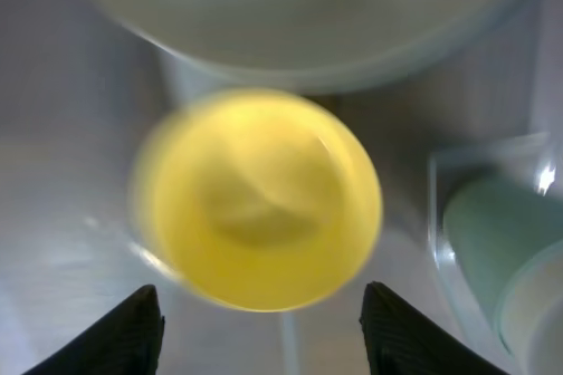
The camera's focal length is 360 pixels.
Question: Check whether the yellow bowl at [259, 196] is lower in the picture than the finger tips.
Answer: No.

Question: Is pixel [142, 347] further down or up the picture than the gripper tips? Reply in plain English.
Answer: In the picture, pixel [142, 347] appears further down.

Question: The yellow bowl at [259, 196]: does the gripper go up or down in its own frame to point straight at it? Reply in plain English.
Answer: In the gripper frame, pointing straight at the yellow bowl at [259, 196] requires the gripper to move down.

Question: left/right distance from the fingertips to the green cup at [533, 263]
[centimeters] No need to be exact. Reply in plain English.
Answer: Measured left/right from the fingertips, the green cup at [533, 263] sits 10 cm right.

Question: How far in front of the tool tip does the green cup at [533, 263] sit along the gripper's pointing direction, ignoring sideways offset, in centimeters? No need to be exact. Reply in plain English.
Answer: The remaining forward travel before the fingers are even with the green cup at [533, 263] is 3 cm.

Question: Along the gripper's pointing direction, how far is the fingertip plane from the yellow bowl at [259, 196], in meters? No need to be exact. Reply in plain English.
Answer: Projected onto the approach axis, the distance from the fingertips to the yellow bowl at [259, 196] comes to 0.13 m.

